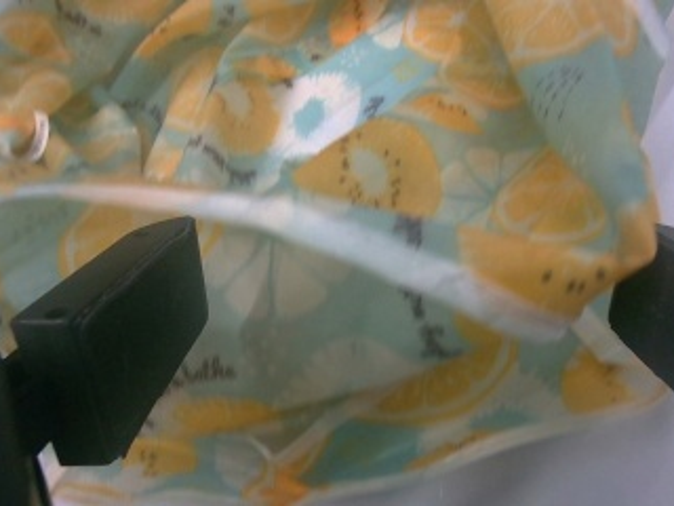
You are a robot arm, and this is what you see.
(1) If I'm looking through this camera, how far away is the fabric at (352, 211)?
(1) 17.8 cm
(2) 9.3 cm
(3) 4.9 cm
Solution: 2
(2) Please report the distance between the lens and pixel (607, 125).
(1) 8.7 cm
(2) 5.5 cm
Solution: 1
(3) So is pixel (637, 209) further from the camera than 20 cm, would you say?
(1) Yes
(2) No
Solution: 2
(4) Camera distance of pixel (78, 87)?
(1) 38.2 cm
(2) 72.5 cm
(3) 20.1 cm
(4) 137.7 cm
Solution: 3
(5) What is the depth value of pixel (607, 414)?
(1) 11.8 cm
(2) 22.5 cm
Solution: 1
